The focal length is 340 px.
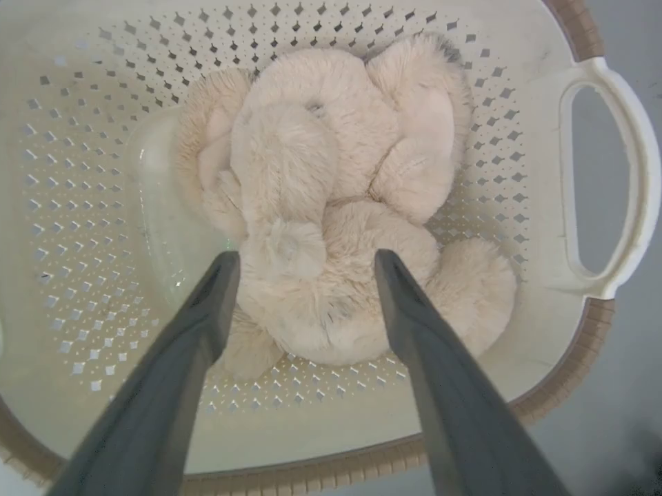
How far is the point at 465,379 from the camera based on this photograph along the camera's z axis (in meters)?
0.063

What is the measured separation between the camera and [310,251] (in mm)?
156

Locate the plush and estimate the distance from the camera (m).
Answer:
(321, 199), 0.176 m

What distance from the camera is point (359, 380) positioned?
0.210 meters

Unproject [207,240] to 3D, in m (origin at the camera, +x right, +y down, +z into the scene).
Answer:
(-0.104, -0.006, 0.275)

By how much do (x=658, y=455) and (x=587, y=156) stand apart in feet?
1.211

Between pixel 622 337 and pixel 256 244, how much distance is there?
419 mm

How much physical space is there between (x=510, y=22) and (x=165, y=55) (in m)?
0.193

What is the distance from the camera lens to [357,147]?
0.191 m

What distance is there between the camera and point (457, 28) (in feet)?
0.611

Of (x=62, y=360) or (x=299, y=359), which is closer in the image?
(x=62, y=360)

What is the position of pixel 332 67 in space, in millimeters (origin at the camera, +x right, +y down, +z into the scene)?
(0, -106, 194)

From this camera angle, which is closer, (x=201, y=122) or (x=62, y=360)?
(x=62, y=360)

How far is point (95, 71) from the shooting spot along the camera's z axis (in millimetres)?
178

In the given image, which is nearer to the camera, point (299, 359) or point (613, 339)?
point (299, 359)

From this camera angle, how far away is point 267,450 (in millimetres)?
161

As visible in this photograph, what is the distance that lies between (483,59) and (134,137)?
246 mm

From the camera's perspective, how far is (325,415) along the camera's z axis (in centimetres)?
18.4
